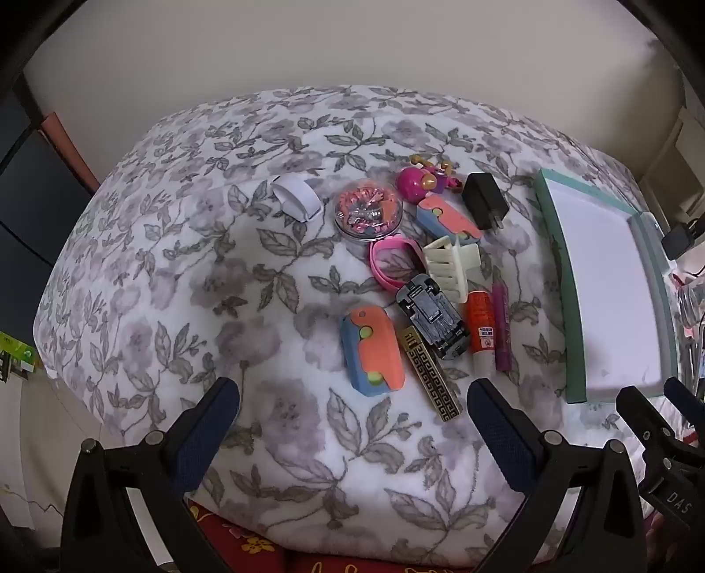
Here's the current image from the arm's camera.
**Question:** Is the gold-patterned black bar at (x=432, y=375) in front of the flowered blanket at (x=185, y=273), as seen from the camera?
**Answer:** Yes.

**Question:** What's the range from the camera to the surface at (x=187, y=450)? In inches, please.
**Answer:** Maybe 2.4 inches.

**Question:** Which sits further from the lens, the orange tube at (x=480, y=326) or the surface at (x=283, y=113)?
**Answer:** It's the surface at (x=283, y=113).

**Question:** Distance of the purple tube at (x=502, y=326) from the lens? In inches, please.
**Answer:** About 8.0 inches.

**Question:** Could you estimate how far the black toy car at (x=434, y=320) is from the camera? In inches, please.
**Answer:** The camera is 7.9 inches from the black toy car at (x=434, y=320).

**Question:** How far away does the cream hair clip at (x=452, y=265) sit from the point where this was shot? In inches, please.
**Answer:** 7.7 inches or so.

**Question:** Tell me the distance between the camera and the black charger at (x=485, y=199). In inches, please.
**Answer:** About 9.0 inches from the camera.

**Question:** What's the range from the camera to the orange-and-blue toy at (x=372, y=348)? In inches, please.
**Answer:** 7.9 inches or so.

